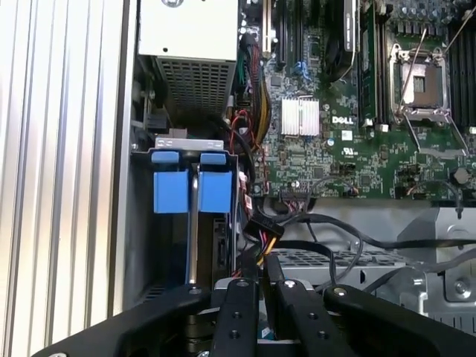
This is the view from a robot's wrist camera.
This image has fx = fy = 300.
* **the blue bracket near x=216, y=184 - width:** 2 cm
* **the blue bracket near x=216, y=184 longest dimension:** 4 cm
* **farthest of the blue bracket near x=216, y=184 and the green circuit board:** the green circuit board
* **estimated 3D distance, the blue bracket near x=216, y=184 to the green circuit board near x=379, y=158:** 25 cm
